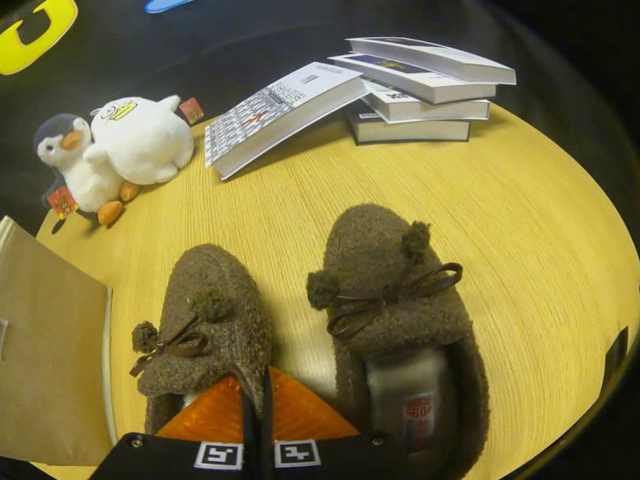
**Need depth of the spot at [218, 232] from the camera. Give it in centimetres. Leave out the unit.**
28.3

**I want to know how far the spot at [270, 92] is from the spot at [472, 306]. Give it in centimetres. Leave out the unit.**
42.2

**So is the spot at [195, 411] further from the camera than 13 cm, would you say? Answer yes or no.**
no

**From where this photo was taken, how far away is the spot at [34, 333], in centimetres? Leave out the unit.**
11.6

